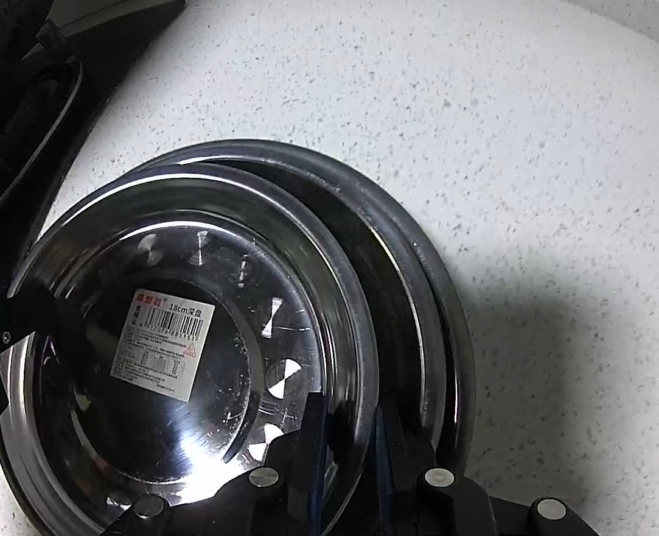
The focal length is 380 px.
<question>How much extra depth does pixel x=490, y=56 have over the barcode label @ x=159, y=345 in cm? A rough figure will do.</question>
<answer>6</answer>
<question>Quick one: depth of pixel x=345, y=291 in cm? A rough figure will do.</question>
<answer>12</answer>
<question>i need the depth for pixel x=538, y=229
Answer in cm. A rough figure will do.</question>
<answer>15</answer>
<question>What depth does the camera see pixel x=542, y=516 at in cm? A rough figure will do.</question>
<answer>5</answer>
